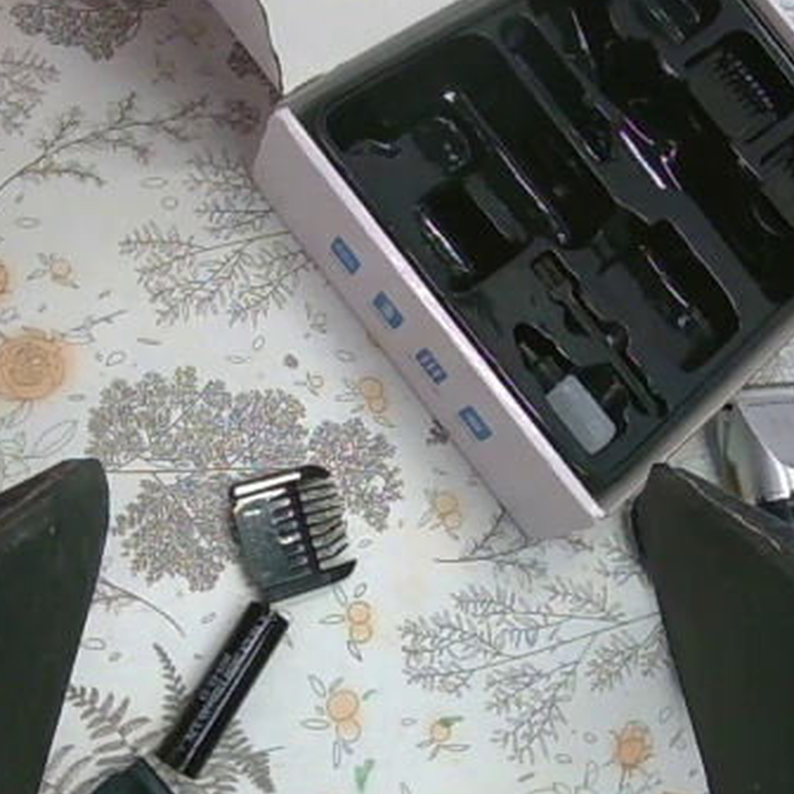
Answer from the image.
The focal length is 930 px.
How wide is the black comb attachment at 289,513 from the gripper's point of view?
0.046 metres
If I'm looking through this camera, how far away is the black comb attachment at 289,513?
0.374 metres
